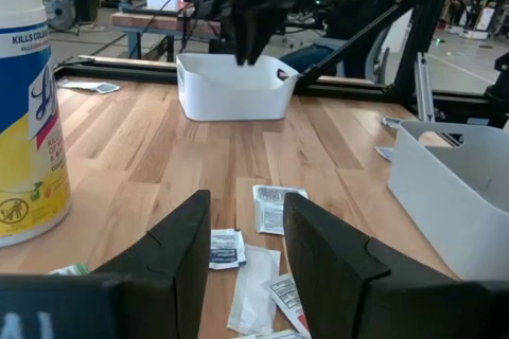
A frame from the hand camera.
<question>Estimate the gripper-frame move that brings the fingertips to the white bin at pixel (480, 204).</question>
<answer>right: 19.4 centimeters, down: 7.7 centimeters, forward: 14.4 centimeters</answer>
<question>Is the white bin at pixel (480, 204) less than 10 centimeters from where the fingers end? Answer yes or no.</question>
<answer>no</answer>
